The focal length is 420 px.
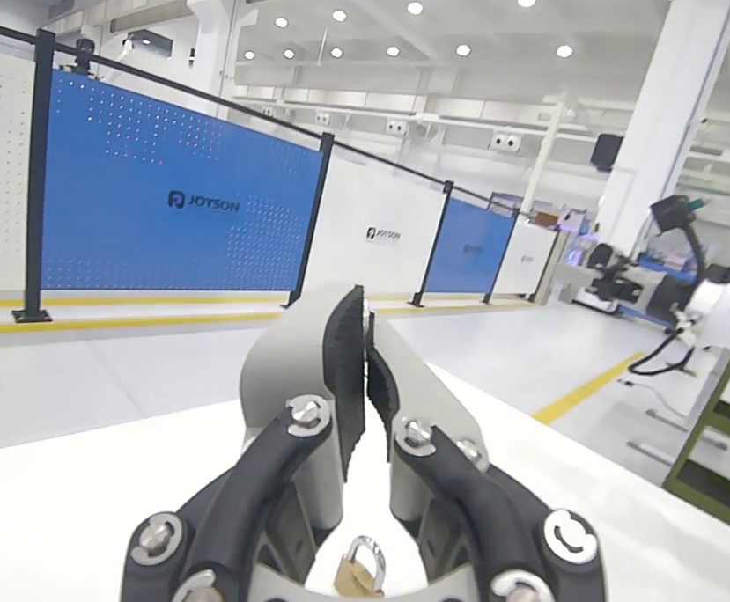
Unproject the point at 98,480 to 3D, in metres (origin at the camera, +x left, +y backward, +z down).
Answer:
(0.246, -0.377, 0.165)

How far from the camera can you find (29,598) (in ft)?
0.855

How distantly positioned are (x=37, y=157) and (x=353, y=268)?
2.010 metres

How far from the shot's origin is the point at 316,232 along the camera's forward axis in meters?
2.867

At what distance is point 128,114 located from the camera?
188.2 cm

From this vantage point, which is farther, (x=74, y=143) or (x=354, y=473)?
(x=74, y=143)

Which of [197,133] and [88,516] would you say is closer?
[88,516]

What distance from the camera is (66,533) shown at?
0.316 metres

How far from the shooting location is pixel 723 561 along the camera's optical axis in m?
0.462

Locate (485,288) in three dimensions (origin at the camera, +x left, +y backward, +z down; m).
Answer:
(-1.379, -4.795, -0.145)

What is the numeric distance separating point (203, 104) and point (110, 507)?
239.1 centimetres

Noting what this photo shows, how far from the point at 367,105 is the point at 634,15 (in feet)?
16.001

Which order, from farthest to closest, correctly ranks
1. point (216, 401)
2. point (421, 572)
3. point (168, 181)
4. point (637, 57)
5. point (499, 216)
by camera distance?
point (637, 57)
point (499, 216)
point (168, 181)
point (216, 401)
point (421, 572)

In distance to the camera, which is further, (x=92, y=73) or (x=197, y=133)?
(x=197, y=133)

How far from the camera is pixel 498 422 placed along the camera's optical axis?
0.690 metres

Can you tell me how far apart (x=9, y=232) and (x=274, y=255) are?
4.321ft

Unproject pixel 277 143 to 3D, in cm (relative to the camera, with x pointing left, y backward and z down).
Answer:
(49.4, -244.5, -89.5)

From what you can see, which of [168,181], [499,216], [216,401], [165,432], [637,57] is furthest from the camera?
[637,57]

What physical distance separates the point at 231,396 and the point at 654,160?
597.3cm

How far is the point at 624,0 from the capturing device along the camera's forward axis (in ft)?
22.437

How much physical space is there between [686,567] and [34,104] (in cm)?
230.7

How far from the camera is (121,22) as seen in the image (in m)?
9.862

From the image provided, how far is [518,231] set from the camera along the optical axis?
4755 millimetres
